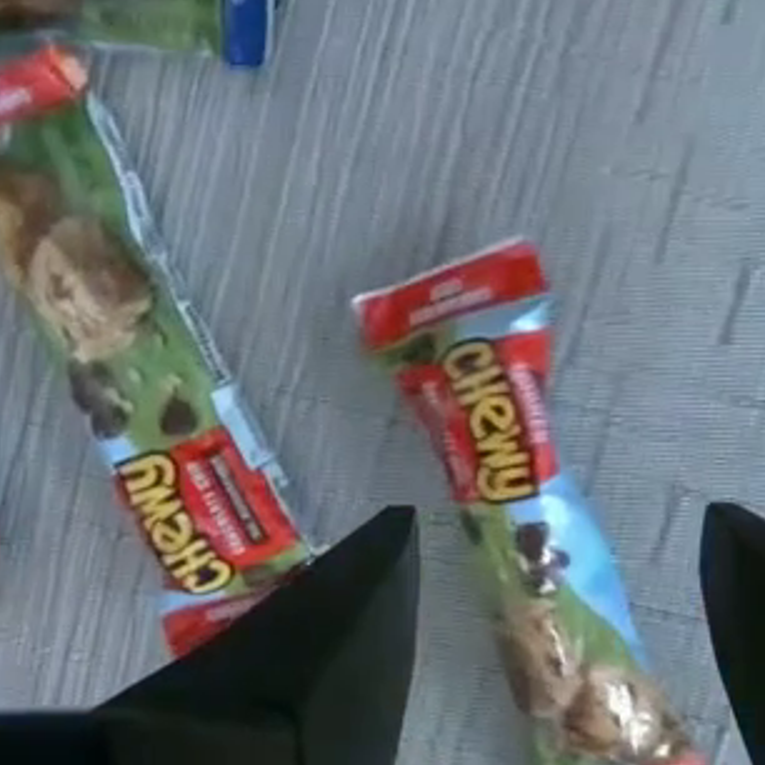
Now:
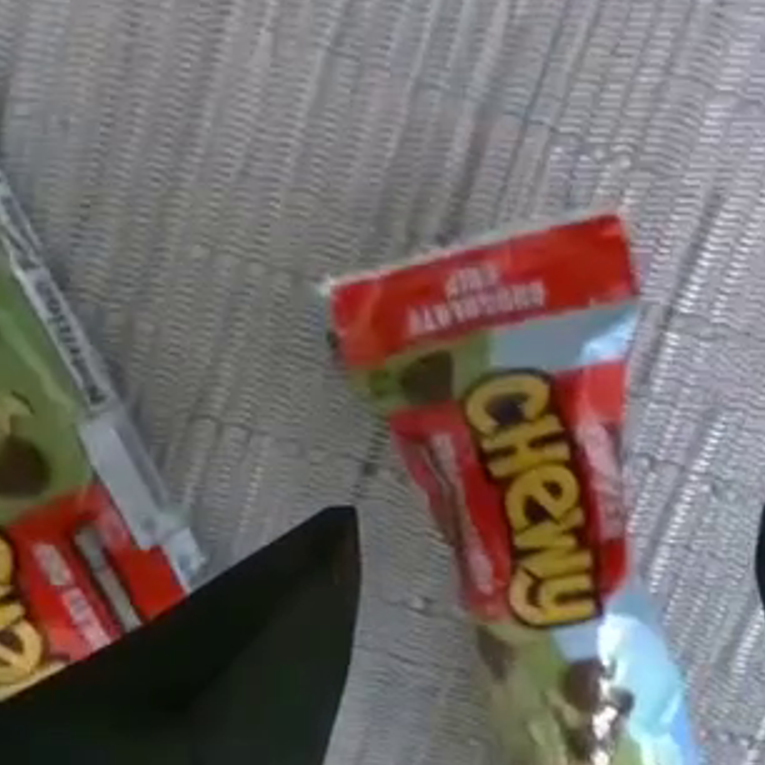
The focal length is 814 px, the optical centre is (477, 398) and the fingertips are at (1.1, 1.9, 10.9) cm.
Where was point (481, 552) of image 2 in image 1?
[458, 458]
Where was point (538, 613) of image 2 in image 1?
[495, 493]
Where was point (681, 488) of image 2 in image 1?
[606, 427]
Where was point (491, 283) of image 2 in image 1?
[457, 290]
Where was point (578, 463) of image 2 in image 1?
[514, 395]
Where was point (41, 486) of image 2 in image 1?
[191, 428]
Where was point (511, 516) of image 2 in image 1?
[473, 430]
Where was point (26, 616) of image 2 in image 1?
[183, 508]
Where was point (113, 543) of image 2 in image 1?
[233, 465]
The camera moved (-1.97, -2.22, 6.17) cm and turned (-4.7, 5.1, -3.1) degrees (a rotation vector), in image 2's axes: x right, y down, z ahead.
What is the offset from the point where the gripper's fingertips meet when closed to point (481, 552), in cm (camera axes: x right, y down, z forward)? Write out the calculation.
Same point in image 1: (458, 458)
Lens distortion: small
Without the rotation = (458, 458) rotated by (4.7, -5.1, 3.1) degrees = (384, 388)
Parallax in y = 388 - 552 = -164 px
Pixels from centre = 388 - 398 = -10 px
Depth = (focal length × move down - pixels from centre × move ahead) / parallax = (814 × (-2.22) - (-10) × 6.17) / (-164) = (-1807.08 - (-61.7)) / (-164) = -1745.38 / (-164) = 10.6 cm
Right of the camera = (x - centre x) × depth / focal length = (481 - 477) × 10.6 / 814 = 0.1 cm
Down from the camera = (y - centre y) × depth / focal length = (552 - 398) × 10.6 / 814 = 2.0 cm
From the fingertips = (right, down, depth) - fingertips = (0.1, 2.0, 10.6) - (1.1, 1.9, 10.9) = (-1.0, 0.1, -0.3) cm
Would closing now pinch that exact spot? yes
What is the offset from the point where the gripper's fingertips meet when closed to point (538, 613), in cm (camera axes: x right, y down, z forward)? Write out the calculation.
Same point in image 1: (495, 493)
Lens distortion: small
Without the rotation = (495, 493) rotated by (4.7, -5.1, 3.1) degrees = (419, 425)
Parallax in y = 425 - 613 = -188 px
Pixels from centre = 425 - 398 = 27 px
Depth = (focal length × move down - pixels from centre × move ahead) / parallax = (814 × (-2.22) - 27 × 6.17) / (-188) = (-1807.08 - 166.59) / (-188) = -1973.67 / (-188) = 10.5 cm
Right of the camera = (x - centre x) × depth / focal length = (538 - 477) × 10.5 / 814 = 0.8 cm
Down from the camera = (y - centre y) × depth / focal length = (613 - 398) × 10.5 / 814 = 2.8 cm
From the fingertips = (right, down, depth) - fingertips = (0.8, 2.8, 10.5) - (1.1, 1.9, 10.9) = (-0.3, 0.9, -0.4) cm
Would closing now pinch that exact spot? yes
